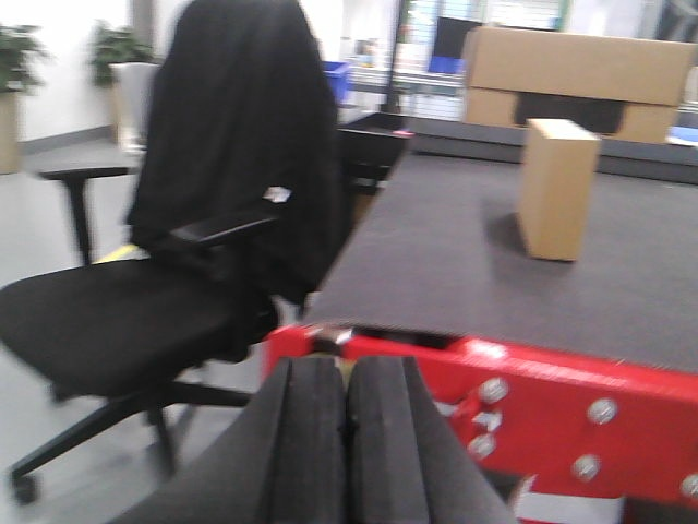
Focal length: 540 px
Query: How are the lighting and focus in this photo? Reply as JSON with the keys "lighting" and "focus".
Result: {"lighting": "bright", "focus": "soft and slightly blurry"}
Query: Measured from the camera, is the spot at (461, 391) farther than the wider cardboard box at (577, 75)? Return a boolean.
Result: false
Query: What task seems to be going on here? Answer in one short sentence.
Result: The gripper may be about to handle the small cardboard box on the table, though it isn't holding anything yet.
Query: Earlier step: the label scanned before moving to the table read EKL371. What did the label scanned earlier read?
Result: EKL371
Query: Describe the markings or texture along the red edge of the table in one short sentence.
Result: The red edge is dotted with round, silvery bolt-like heads.
